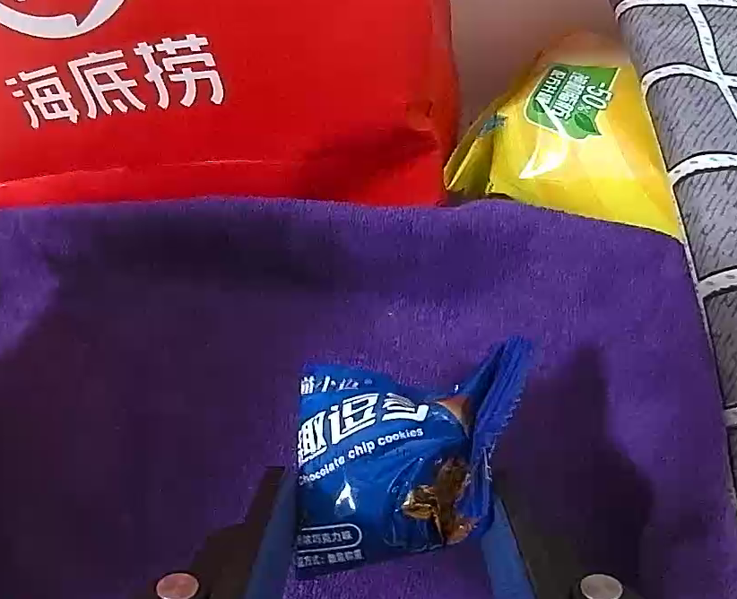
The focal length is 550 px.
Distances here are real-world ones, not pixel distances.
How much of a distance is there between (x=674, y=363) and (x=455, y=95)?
0.130m

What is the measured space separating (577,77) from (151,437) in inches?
8.09

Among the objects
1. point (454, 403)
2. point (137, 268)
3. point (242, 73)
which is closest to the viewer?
point (454, 403)

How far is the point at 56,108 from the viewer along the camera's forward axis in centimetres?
17.6

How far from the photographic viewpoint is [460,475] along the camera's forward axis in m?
0.106

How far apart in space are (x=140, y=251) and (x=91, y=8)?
10.1cm

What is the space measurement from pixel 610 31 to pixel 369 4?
0.143 m

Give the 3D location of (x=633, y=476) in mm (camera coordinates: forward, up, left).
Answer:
(132, -47, -72)

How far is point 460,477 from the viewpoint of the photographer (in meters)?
0.106

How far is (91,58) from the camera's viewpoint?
0.510 ft

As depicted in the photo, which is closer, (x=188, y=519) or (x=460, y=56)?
(x=188, y=519)

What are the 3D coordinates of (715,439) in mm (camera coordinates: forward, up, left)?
(124, -36, -93)

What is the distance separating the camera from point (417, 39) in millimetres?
147

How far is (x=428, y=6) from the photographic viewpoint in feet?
0.463

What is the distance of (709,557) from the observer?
0.347 ft

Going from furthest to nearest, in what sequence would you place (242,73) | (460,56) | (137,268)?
1. (460,56)
2. (137,268)
3. (242,73)

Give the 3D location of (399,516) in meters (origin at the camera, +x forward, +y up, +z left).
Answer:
(0.103, -0.043, -0.006)

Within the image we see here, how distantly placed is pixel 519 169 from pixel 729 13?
0.114m

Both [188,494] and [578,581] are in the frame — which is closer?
[578,581]

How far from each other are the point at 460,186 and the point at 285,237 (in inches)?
2.58

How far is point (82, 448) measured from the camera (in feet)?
0.587

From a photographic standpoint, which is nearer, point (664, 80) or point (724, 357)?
point (724, 357)

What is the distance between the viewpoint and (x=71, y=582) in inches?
5.85
